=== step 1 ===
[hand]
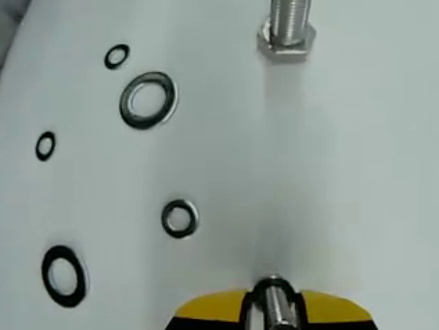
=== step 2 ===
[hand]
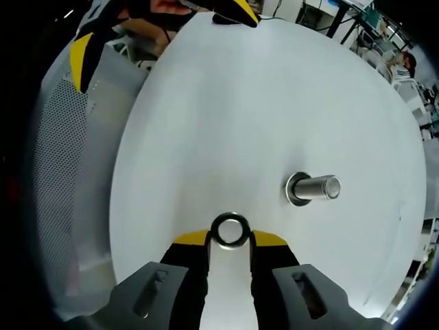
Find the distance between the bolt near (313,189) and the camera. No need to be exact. Roughly 101 millimetres.
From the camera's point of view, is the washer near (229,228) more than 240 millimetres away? No.
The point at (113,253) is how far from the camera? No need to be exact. Roughly 140 millimetres.
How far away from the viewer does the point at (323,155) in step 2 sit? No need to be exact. Roughly 154 millimetres.
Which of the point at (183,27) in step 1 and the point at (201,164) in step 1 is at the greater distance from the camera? The point at (183,27) in step 1.
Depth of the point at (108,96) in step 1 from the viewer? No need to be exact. Roughly 167 millimetres.
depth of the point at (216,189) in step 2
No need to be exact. Roughly 151 millimetres.
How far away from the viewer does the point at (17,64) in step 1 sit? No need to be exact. Roughly 193 millimetres.
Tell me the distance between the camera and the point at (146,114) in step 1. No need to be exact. Roughly 160 millimetres.
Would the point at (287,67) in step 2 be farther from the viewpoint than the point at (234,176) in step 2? Yes.
